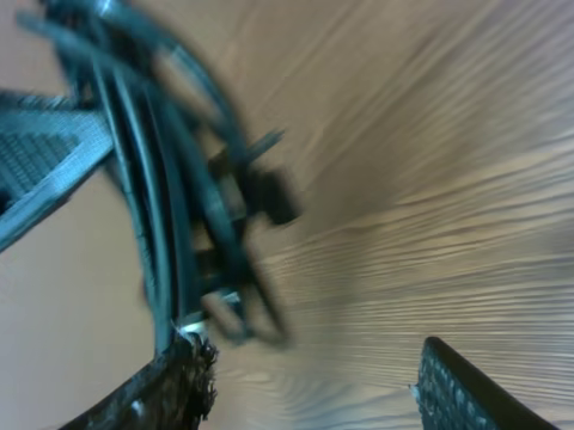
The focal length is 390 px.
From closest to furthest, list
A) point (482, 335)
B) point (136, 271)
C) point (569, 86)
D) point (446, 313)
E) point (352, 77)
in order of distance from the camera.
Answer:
point (569, 86)
point (482, 335)
point (446, 313)
point (352, 77)
point (136, 271)

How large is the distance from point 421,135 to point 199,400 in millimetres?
288

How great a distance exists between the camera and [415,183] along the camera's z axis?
32.3 cm

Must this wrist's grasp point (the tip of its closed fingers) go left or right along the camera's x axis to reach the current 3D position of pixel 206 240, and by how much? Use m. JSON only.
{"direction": "left", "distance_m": 0.043}

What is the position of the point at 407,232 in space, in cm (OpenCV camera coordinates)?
(10.6, 1.5, 33.2)

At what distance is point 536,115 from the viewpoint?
0.774 ft

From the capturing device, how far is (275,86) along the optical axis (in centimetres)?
52.7

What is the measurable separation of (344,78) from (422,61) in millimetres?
103

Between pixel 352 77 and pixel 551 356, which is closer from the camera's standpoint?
pixel 551 356

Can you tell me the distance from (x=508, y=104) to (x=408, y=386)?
0.246 metres

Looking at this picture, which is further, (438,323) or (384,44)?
(384,44)

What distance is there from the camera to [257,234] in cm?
58.1

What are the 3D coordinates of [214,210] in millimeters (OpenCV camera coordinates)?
(-31, -2, 172)

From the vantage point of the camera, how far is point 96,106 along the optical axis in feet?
0.518

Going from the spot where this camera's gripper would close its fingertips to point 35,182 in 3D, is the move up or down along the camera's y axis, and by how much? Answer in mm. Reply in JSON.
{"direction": "up", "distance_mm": 47}

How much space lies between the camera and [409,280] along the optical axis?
0.332m

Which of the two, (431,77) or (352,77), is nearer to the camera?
(431,77)

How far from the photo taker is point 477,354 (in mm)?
276

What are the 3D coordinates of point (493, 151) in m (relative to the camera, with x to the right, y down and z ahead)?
(0.146, -0.045, 0.262)

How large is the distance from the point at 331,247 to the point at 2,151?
32.0 centimetres

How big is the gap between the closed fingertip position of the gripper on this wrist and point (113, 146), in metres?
0.118

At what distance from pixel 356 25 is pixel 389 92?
0.089m

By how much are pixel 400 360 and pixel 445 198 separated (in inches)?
6.00

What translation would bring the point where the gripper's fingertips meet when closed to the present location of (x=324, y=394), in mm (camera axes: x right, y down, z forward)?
(36, 173, 350)

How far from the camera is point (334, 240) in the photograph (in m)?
0.423

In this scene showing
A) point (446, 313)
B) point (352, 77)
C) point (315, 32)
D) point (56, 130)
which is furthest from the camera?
point (315, 32)

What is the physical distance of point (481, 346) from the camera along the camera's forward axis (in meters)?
0.273
